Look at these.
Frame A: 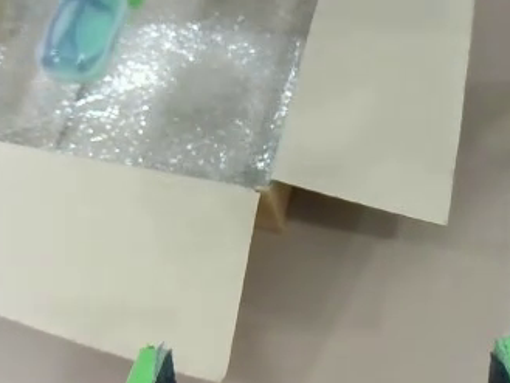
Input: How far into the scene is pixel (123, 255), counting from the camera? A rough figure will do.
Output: 376 mm
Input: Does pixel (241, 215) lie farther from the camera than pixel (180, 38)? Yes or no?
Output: no
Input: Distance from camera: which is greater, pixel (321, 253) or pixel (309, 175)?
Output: pixel (321, 253)
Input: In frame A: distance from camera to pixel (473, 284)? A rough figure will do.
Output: 412 mm
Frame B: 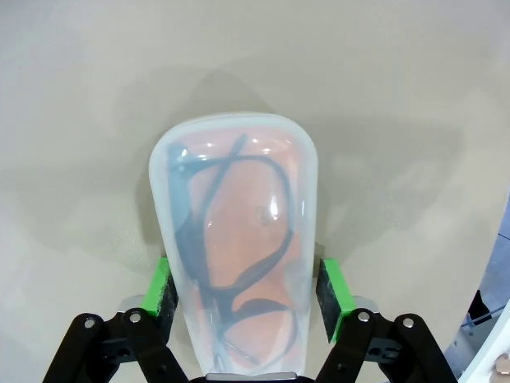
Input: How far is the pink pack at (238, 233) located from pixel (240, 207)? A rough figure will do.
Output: 11 mm
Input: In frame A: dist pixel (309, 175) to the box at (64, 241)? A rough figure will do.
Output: 179 mm
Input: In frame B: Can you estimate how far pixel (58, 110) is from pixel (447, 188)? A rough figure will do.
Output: 202 mm
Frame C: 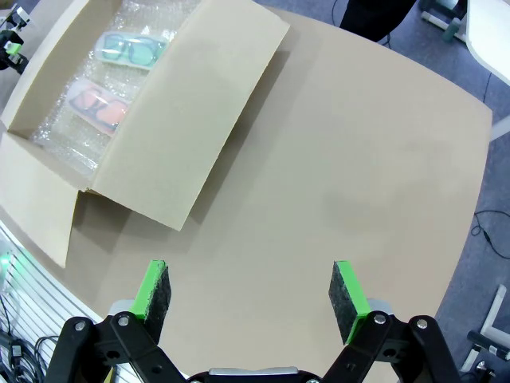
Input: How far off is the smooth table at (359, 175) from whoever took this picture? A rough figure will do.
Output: 378 mm
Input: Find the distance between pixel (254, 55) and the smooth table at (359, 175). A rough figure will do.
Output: 219 mm
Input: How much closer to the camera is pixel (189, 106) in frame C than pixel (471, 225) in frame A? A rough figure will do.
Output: 88 mm
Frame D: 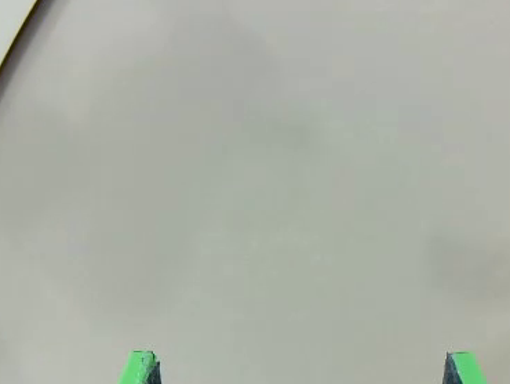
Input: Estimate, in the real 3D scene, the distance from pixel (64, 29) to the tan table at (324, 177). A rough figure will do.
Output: 323 mm
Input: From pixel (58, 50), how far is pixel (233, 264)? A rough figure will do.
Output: 296 mm
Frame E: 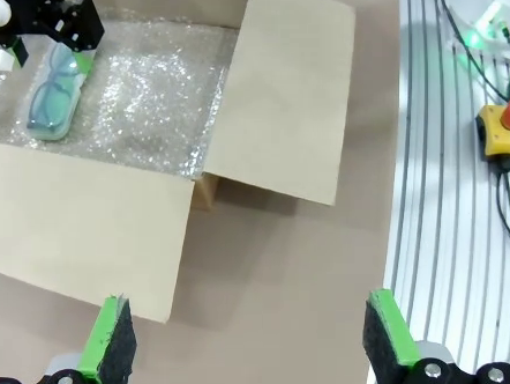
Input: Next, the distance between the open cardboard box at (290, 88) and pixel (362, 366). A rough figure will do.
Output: 287 mm
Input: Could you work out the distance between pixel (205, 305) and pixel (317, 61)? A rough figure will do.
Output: 274 mm
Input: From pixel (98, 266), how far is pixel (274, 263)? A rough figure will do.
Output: 178 mm
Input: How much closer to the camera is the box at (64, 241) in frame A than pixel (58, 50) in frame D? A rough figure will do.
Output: 99 mm
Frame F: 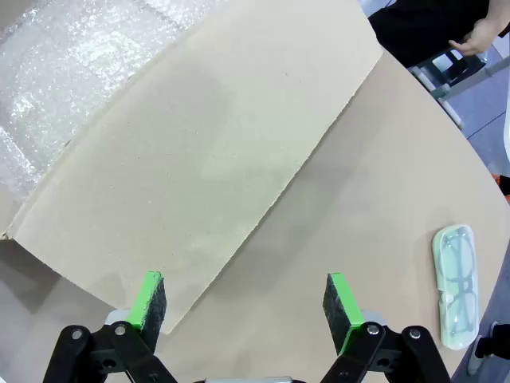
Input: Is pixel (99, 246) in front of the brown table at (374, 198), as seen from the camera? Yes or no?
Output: yes
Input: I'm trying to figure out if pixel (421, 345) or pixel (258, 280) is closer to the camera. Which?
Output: pixel (421, 345)
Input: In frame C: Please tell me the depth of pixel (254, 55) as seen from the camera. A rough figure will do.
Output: 364 mm
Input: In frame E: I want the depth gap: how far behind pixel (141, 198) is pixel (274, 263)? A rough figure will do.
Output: 74 mm
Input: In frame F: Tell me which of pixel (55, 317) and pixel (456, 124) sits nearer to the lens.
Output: pixel (55, 317)
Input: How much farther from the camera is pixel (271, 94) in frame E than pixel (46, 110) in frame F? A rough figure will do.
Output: 173 mm
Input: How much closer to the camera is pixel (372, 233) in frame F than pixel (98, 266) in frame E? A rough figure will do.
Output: 83 mm
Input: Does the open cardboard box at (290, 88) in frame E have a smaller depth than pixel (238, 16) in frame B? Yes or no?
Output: no
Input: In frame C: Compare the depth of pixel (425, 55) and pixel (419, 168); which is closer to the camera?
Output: pixel (419, 168)
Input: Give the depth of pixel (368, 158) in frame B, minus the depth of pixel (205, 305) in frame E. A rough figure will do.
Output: -286 mm
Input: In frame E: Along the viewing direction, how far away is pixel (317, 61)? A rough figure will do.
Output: 409 mm
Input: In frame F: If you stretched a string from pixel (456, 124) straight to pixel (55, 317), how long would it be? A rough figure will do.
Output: 1989 mm
